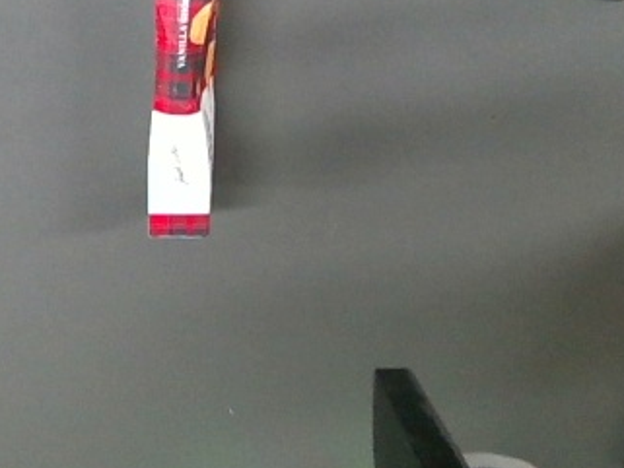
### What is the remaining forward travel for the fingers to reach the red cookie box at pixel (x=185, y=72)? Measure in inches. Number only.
13.4

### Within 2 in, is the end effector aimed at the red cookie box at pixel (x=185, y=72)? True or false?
true

